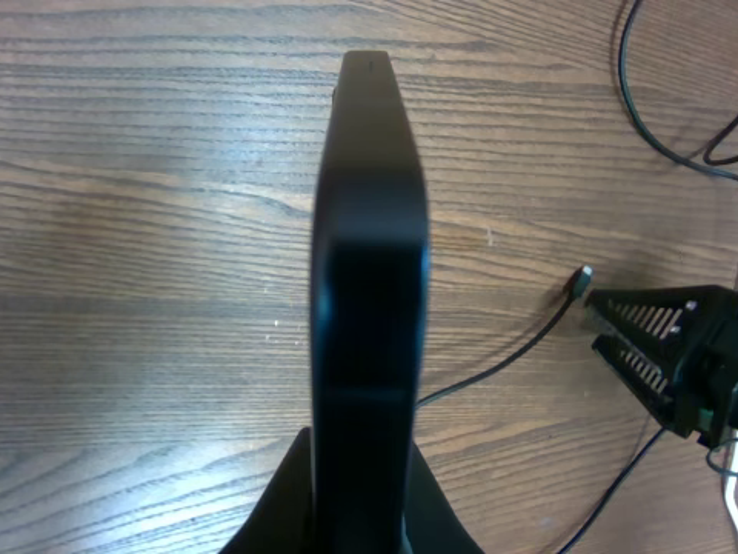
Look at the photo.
### Where along the depth axis is the spot at (162, 416), counting from the camera (cm)? Round it. Tell me briefly.
About 30 centimetres.

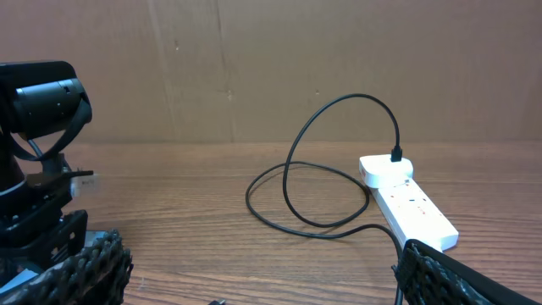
### Where along the depth axis is the spot at (225, 33), counting from the camera (cm)? Round it. Tell me briefly.
About 55 centimetres.

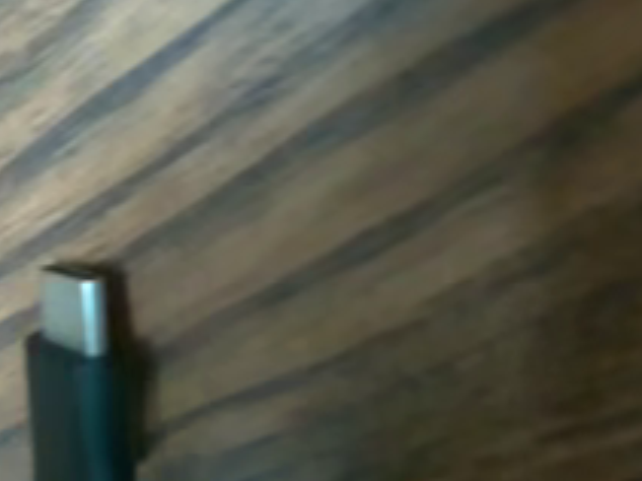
### Where along the depth axis is the spot at (537, 327), counting from the camera (cm)? Round it. Tell me briefly.
About 8 centimetres.

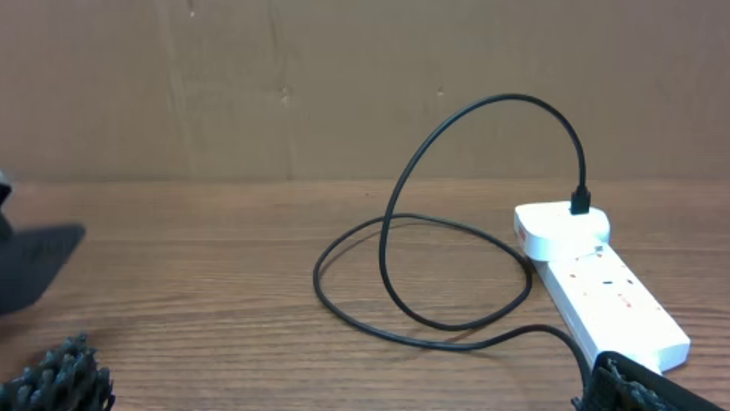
### Where along the depth axis is the spot at (487, 246), counting from the camera (cm)? Round it. Tell me briefly.
About 48 centimetres.

